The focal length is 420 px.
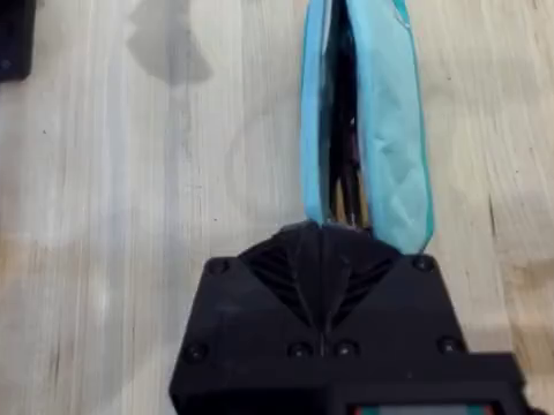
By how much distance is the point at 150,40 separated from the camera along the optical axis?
0.379 meters

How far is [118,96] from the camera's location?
1.231ft

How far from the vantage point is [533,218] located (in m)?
0.283

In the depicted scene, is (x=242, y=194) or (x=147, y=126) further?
(x=147, y=126)

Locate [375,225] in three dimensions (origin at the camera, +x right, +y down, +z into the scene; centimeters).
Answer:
(5.5, 1.0, 23.1)

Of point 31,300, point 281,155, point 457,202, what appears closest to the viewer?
point 457,202

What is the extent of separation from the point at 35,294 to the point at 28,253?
35mm

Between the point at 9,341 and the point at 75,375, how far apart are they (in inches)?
2.49

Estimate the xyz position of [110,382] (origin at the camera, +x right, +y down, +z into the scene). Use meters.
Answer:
(-0.123, 0.130, 0.329)

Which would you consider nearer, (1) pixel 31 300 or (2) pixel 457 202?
(2) pixel 457 202

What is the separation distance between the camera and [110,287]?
1.128 feet

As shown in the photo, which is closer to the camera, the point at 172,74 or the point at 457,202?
the point at 457,202

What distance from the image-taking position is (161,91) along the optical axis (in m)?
0.367

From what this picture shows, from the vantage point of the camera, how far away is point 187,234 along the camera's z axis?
33.8 centimetres

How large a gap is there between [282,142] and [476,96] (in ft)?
0.502

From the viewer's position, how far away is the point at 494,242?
28.6 centimetres

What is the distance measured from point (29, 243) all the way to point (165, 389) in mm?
166

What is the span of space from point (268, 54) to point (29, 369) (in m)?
0.311

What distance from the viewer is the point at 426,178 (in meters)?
0.273

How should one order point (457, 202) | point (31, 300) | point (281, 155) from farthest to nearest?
point (31, 300) > point (281, 155) > point (457, 202)

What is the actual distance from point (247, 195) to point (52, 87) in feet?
0.682

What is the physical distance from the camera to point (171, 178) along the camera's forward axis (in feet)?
1.148

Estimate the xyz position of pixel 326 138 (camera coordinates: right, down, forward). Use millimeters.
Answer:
(29, -40, 243)
